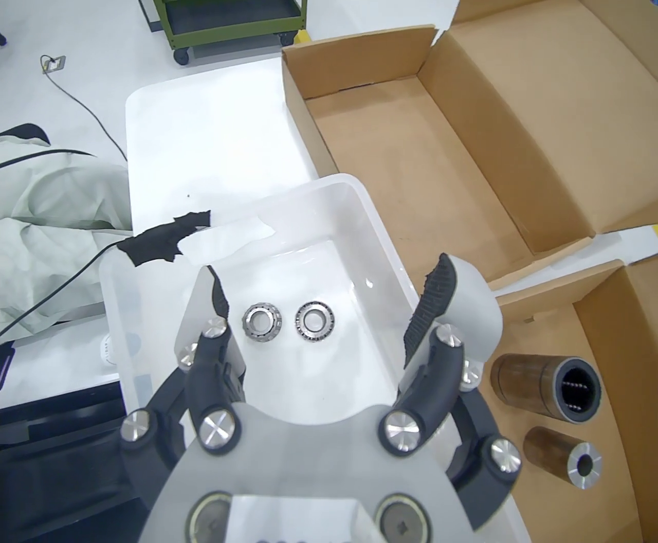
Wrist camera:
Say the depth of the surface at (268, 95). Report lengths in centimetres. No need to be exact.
~33 centimetres
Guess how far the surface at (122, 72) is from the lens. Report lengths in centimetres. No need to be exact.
~110 centimetres
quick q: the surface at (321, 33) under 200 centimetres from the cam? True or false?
True
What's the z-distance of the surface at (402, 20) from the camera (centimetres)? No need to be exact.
~130 centimetres
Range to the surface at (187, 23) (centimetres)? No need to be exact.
~103 centimetres
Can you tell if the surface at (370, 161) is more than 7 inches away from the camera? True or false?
True
